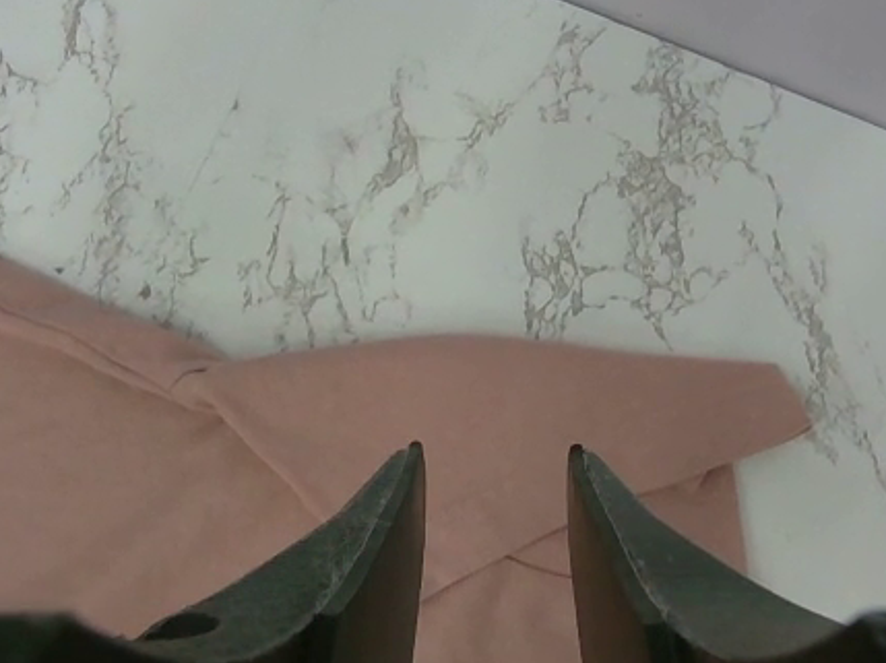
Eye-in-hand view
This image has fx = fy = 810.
1. How far away along the pointing direction is the cloth at pixel x=56, y=455 from the gripper fingertips?
(A) 1.8 inches (B) 3.6 inches (C) 0.9 inches
B
2. Find the left/right offset of the cloth at pixel x=56, y=455 relative to the tips of the gripper.
(A) right by 6.7 inches (B) left by 6.7 inches
B
